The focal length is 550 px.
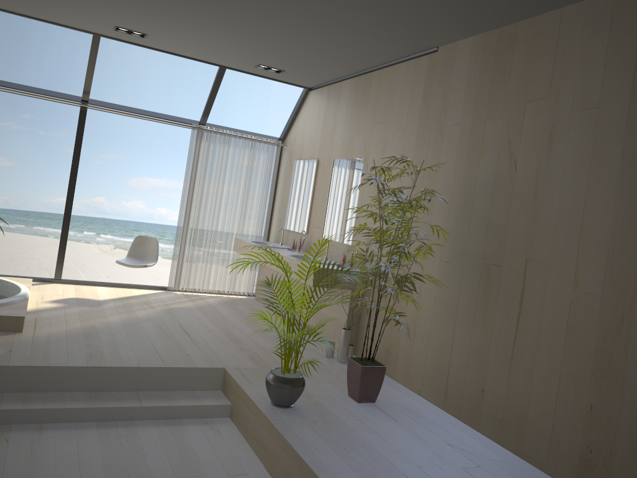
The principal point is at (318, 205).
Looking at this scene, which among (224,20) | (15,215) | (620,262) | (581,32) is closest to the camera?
(620,262)

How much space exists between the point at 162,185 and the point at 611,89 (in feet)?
49.1

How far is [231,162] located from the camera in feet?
23.1

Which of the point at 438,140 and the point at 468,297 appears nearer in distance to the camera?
the point at 468,297

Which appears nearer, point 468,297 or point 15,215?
point 468,297

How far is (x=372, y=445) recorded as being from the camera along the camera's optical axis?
3.13 metres

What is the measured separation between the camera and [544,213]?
3356mm

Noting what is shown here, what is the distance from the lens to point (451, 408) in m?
3.84

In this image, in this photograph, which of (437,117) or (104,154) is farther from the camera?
(104,154)

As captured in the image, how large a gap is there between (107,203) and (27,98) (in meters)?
3.53

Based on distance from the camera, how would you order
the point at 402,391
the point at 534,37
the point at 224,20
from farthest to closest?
the point at 224,20, the point at 402,391, the point at 534,37

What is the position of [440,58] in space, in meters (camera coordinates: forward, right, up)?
(4.52, 1.00, 1.21)

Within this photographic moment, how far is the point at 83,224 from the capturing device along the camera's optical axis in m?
15.9

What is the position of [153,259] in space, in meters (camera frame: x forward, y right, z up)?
(6.37, -1.91, -0.62)

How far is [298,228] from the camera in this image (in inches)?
257

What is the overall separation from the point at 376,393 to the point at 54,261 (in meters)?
14.2

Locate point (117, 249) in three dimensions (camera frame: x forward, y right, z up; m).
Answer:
(16.29, -5.95, -1.28)

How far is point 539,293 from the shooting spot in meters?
3.31

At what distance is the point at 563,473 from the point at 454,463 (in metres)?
0.59

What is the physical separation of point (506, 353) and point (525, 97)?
1656 millimetres

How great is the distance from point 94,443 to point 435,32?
3.64 m

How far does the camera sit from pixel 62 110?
50.8 ft

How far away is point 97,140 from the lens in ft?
52.3
